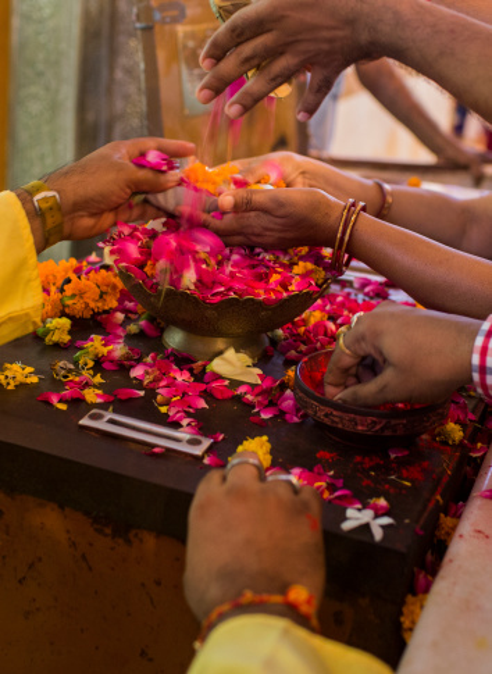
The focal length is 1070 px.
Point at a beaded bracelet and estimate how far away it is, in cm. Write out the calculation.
Location: (253, 599)
Edge pixels: (202, 623), (314, 599)
Apparent span = √((314 - 202)² + (623 - 599)²) = 115 px
Actual span ≈ 7.0 cm
Distance from the camera = focal length × actual span / apparent span = 1070 × 7.0 / 115 = 65.1 cm
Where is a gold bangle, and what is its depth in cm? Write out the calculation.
Location: (339, 238)
Edge pixels: (334, 273), (349, 199)
Apparent span = √((349 - 334)² + (273 - 199)²) = 76 px
Actual span ≈ 6.7 cm
Distance from the camera = focal length × actual span / apparent span = 1070 × 6.7 / 76 = 94.3 cm
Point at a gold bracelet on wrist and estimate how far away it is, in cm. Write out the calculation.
Location: (345, 236)
Edge pixels: (335, 275), (353, 199)
Apparent span = √((353 - 335)² + (275 - 199)²) = 78 px
Actual span ≈ 6.8 cm
Distance from the camera = focal length × actual span / apparent span = 1070 × 6.8 / 78 = 93.3 cm
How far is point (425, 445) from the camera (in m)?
0.84
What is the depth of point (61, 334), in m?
0.95
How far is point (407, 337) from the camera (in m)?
0.77
